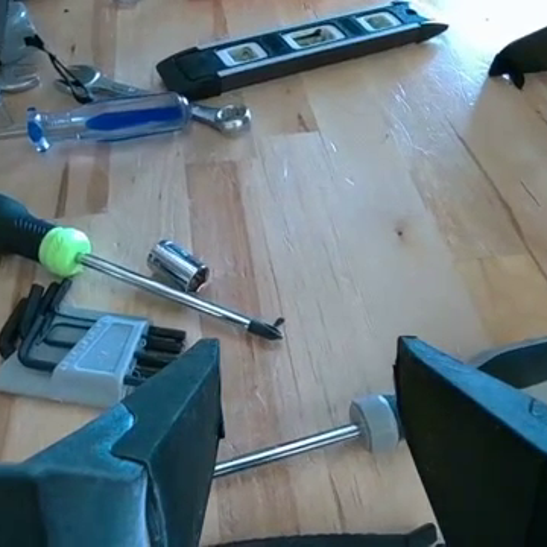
State the lateral offset of the screwdriver shaft near 280,447 with respect to the gripper tips. (Unit: cm) Digits only. Use signs: + is right. Answer: -0.5
What forward distance along the gripper's pointing direction separates the fingertips from the screwdriver shaft near 280,447 (cm)? Digits only. Answer: 5.8
In the camera on the hand, the screwdriver shaft near 280,447 is how much up or down from the gripper center line (cm)? Digits only. Use signs: + is down. Answer: +7.3
